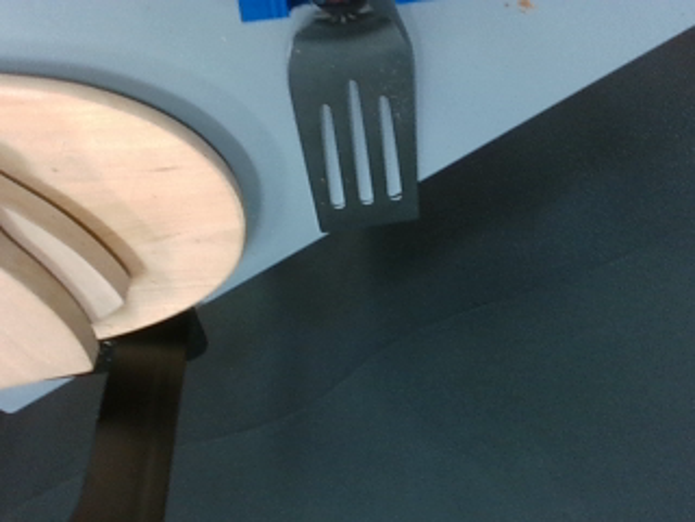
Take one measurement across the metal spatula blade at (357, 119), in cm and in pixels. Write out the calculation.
Physical size ≈ 4.2 cm
Edges: (298, 128), (414, 111)
Apparent size = √((414 − 298)² + (128 − 111)²) = 117 px
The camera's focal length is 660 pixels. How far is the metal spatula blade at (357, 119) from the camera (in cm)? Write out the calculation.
Depth = focal length × physical size ÷ apparent size = 660 × 4.2 ÷ 117 = 23.7 cm
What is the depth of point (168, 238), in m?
0.249
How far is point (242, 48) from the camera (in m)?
0.218
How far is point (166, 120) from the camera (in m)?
0.220
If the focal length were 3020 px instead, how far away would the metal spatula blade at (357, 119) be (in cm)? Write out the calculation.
Depth = focal length × physical size ÷ apparent size = 3020 × 4.2 ÷ 117 = 108.4 cm
